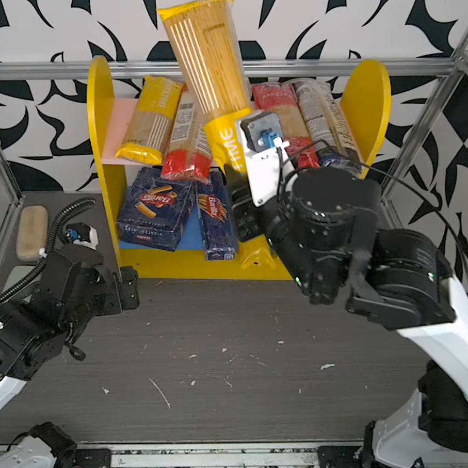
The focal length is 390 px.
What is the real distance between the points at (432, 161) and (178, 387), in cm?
88.9
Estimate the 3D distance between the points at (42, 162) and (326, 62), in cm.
84.0
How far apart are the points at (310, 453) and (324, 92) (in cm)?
73.9
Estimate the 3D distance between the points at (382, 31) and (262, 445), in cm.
94.8
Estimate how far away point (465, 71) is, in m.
0.896
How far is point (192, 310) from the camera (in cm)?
97.0
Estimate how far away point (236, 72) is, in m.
0.462
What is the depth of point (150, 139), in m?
0.714
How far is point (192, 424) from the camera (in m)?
0.811
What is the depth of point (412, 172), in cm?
115.5
